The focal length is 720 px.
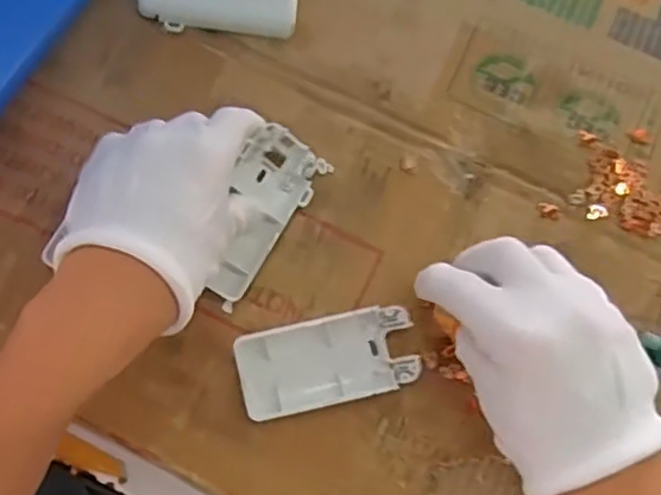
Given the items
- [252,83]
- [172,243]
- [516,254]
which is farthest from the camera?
[252,83]

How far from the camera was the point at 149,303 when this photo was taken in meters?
0.300

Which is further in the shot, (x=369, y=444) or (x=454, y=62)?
(x=454, y=62)

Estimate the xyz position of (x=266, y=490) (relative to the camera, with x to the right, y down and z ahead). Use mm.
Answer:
(-34, 129, 381)

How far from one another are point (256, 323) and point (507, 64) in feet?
0.718

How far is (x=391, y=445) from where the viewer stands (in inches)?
15.51

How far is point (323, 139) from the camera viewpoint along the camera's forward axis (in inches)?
16.66

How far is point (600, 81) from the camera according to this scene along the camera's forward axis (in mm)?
449

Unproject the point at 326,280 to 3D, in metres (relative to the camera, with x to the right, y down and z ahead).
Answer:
(-0.003, 0.019, 0.409)

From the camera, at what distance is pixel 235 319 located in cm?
39.8

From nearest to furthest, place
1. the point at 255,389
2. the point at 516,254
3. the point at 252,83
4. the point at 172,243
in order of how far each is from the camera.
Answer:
the point at 172,243
the point at 516,254
the point at 255,389
the point at 252,83

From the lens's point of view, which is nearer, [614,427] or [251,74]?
[614,427]

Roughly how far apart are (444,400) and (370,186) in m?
0.127

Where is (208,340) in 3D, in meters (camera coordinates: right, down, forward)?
(-0.068, 0.051, 0.395)

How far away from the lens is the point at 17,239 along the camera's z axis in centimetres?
39.0

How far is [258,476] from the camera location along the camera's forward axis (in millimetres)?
382

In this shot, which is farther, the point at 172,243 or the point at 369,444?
the point at 369,444

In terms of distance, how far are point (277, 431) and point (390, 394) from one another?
6.5 centimetres

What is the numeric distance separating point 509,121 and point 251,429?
23.4cm

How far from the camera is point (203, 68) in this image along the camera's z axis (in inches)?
16.60

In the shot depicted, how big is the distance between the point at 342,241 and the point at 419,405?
0.100 metres

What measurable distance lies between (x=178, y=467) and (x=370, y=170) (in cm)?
19.8

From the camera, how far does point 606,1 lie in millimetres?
460
